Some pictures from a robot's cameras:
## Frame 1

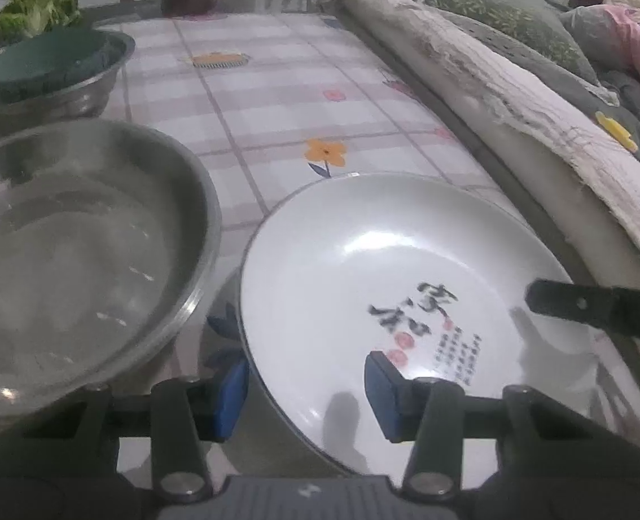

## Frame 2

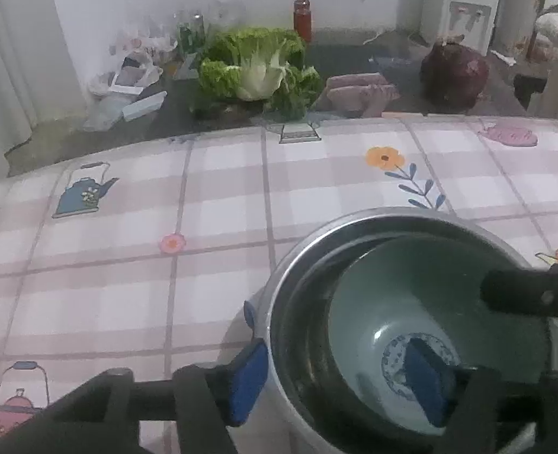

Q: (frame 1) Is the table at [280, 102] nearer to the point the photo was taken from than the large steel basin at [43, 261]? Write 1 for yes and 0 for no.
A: 0
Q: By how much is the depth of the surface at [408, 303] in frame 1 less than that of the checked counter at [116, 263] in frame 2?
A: 9.6 cm.
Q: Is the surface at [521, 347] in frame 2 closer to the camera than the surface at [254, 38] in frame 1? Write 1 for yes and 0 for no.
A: 1
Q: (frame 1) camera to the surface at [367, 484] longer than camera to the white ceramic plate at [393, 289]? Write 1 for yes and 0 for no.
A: 0
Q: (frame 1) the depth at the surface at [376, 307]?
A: 19.8 cm.
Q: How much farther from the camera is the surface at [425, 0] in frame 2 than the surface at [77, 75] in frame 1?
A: 134.1 cm.
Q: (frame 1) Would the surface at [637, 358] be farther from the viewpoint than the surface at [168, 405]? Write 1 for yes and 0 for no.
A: 1
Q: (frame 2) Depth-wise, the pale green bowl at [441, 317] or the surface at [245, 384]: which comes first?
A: The surface at [245, 384].
